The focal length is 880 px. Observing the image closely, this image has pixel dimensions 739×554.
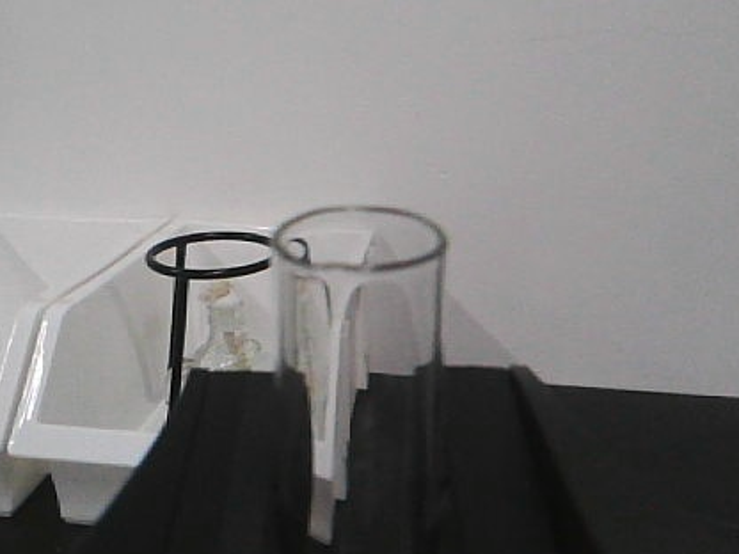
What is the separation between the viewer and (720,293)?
0.606m

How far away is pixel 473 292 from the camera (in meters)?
0.636

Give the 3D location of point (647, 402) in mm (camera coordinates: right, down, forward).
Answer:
(189, 84, 619)

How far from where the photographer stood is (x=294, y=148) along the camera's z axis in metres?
0.623

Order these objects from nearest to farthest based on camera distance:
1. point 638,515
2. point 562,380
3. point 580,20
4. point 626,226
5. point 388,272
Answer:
point 638,515
point 388,272
point 580,20
point 626,226
point 562,380

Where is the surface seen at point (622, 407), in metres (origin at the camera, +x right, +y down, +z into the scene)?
(0.170, 0.087, 0.611)

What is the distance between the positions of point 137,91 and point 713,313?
43.0 cm

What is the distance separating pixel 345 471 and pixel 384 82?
0.266 m

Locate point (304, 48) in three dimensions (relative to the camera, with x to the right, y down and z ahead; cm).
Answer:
(-4.5, -15.8, 59.9)

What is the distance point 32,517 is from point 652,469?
35.3 cm

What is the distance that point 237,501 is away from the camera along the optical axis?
0.090 meters

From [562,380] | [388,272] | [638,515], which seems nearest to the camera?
[638,515]

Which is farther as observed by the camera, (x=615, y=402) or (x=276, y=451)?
(x=615, y=402)

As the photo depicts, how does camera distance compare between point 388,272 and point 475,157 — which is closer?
point 388,272

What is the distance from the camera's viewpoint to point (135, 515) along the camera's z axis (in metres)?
0.087

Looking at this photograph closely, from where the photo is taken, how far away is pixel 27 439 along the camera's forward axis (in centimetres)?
45.6

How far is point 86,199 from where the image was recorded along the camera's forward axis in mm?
663

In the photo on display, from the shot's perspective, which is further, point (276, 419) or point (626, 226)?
point (626, 226)

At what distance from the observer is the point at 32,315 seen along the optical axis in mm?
482

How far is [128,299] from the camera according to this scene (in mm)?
564

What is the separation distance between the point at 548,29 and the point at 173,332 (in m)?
0.306

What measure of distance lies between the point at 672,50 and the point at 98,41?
1.290 feet

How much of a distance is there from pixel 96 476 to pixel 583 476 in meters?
0.420
